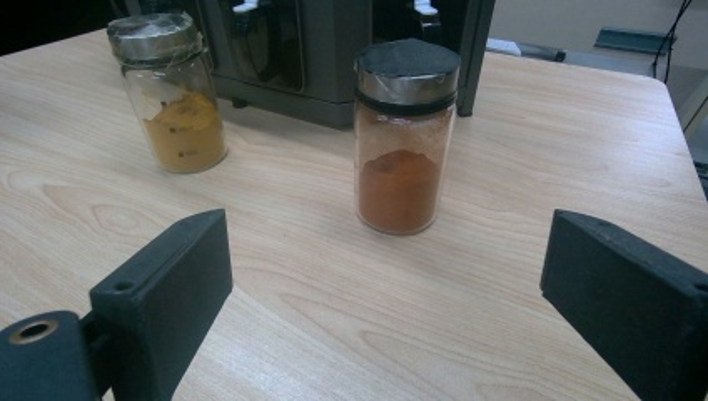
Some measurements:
Work out how far the point at (209, 149) is from the camera's viewpoint.
[A] 1.165 meters [B] 2.195 meters [C] 0.328 meters [D] 0.619 meters
C
I'm wondering how far the point at (643, 256) is from the point at (608, 251).
0.006 meters
At what distance from the camera does the point at (643, 256) appear?
[A] 0.033 meters [B] 0.015 meters [C] 0.072 meters [D] 0.007 meters
C
Camera distance of the point at (119, 360)?
[A] 0.061 meters [B] 0.167 meters [C] 0.085 meters [D] 0.119 meters
A
Distance between the point at (237, 76) and the point at (209, 149) please
[A] 0.218 meters [B] 0.115 meters [C] 0.061 meters [D] 0.032 meters
B
Tell me the distance from the viewpoint to the point at (608, 251).
[A] 0.077 meters [B] 0.024 meters [C] 0.043 meters [D] 0.013 meters
A
Which is farther out, the point at (237, 76) or the point at (47, 214)?
[A] the point at (47, 214) [B] the point at (237, 76)
B
